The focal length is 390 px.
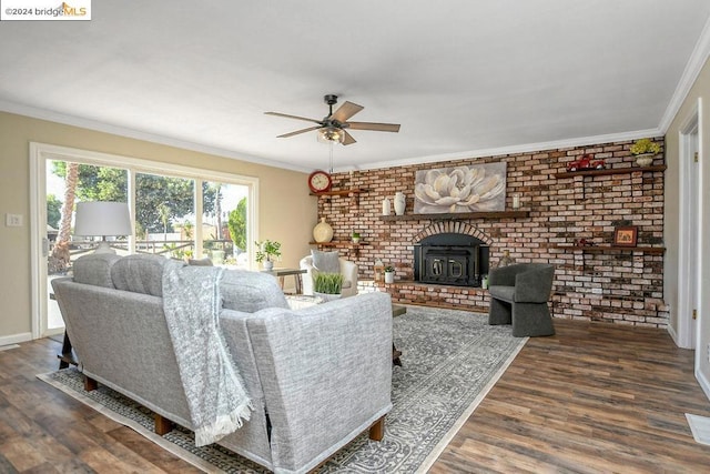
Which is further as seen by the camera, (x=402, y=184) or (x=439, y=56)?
(x=402, y=184)

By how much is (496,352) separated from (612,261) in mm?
2444

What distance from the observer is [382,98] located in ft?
11.3

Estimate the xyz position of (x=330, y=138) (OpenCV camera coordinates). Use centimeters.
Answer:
(-22, -86, 340)

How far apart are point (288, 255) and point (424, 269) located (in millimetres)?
2289

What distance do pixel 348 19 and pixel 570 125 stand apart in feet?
10.5

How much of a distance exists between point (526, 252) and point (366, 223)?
2580mm

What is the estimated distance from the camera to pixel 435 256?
5910 millimetres

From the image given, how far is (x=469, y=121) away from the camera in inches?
164

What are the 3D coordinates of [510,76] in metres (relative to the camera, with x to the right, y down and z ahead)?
(1.20, -1.24, 2.99)

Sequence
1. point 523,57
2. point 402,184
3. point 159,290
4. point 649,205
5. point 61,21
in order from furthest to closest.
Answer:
point 402,184 → point 649,205 → point 523,57 → point 61,21 → point 159,290

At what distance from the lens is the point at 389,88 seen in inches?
127

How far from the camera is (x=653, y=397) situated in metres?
2.45

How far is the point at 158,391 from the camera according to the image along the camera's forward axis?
76.7 inches

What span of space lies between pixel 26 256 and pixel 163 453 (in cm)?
314

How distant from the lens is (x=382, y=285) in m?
6.15

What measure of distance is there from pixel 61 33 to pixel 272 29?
1305 millimetres

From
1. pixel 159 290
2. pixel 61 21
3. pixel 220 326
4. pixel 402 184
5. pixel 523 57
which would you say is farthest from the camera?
pixel 402 184

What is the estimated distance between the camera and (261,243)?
610 centimetres

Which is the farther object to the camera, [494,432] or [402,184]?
[402,184]

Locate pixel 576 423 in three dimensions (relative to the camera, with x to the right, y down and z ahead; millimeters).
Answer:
(1209, 1018, 2121)

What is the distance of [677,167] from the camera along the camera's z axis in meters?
3.76

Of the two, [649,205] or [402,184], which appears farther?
[402,184]
